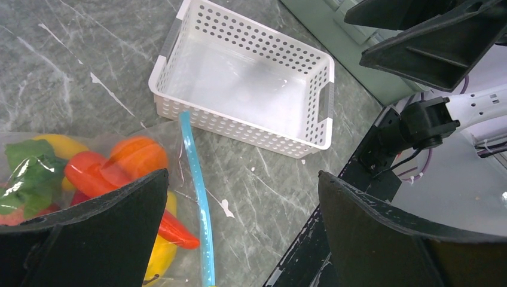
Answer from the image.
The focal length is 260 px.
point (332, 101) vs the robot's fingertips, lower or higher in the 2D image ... higher
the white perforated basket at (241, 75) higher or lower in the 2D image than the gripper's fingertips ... higher
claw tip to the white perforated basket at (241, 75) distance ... 40 centimetres
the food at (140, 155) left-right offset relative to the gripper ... 14 centimetres left
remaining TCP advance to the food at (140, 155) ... 11 centimetres
